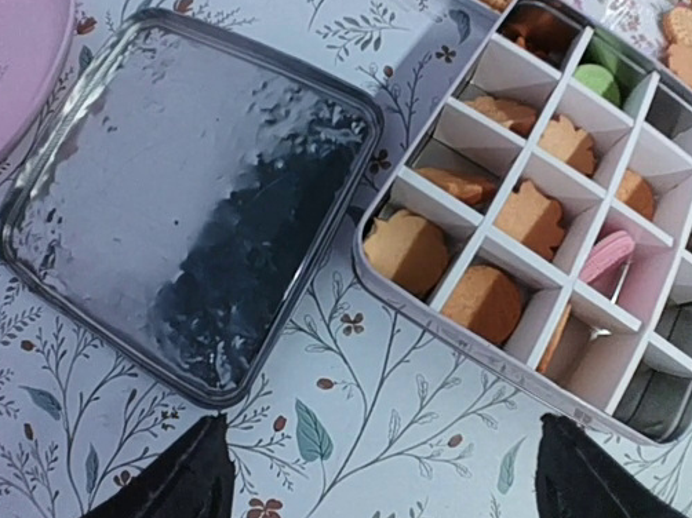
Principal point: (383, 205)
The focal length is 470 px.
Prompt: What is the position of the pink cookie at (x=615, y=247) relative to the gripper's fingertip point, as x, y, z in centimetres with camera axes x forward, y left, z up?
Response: 10.5, -10.7, 3.3

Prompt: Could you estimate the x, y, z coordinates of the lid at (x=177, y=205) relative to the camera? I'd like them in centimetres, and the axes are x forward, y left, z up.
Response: 23.4, 11.0, 0.0

